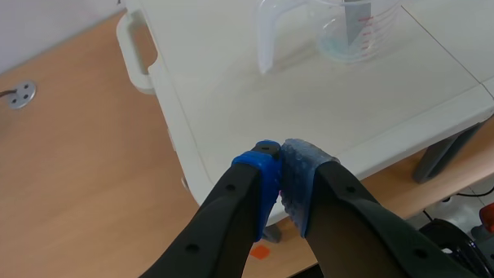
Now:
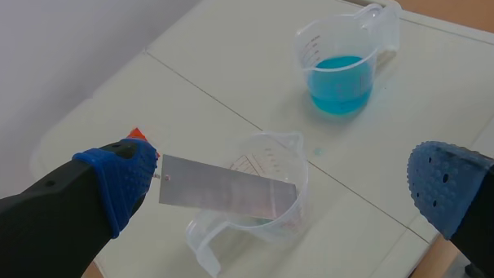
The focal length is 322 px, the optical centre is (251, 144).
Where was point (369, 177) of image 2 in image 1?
[459, 30]
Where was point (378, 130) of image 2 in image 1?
out of view
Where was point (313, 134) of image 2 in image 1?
out of view
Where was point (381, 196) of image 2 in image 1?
[463, 50]
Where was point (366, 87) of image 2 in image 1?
out of view
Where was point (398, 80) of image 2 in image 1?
out of view
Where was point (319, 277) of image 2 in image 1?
[368, 101]
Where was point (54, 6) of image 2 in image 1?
out of view
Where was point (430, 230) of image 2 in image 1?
out of view
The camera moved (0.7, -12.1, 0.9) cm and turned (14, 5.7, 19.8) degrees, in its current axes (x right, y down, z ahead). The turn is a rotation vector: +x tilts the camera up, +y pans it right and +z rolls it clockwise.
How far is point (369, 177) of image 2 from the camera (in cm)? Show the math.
Same point in image 1: (459, 30)
Lens distortion: small
Corrected for the turn = (459, 30) rotated by (-14, -5.7, -19.8) degrees = (372, 65)
Parallax in y = 65 − 177 = -112 px
Pixels from centre = 65 − 144 = -79 px
Depth = (focal length × move down − pixels from centre × move ahead) / parallax = (322 × (-12.1) − (-79) × 0.9) / (-112) = (-3896.2 − (-71.1)) / (-112) = -3825.1 / (-112) = 34.2 cm
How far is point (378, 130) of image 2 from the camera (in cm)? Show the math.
Same point in image 1: out of view, so can't triangulate
Depth ≈ 36.2 cm
